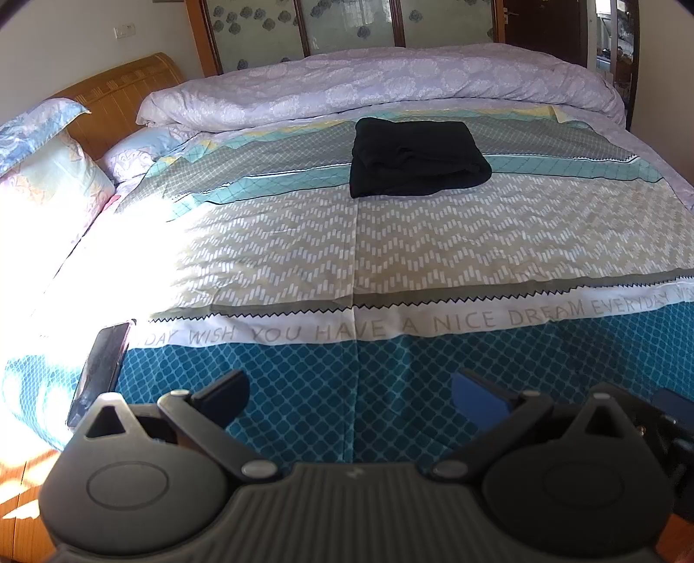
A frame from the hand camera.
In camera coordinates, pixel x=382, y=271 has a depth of 13.3 in.
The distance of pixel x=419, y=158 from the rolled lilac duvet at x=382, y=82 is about 24.9 in.
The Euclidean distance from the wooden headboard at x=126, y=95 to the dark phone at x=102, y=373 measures 55.2 in.
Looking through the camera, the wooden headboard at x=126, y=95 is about 37.4 in away.
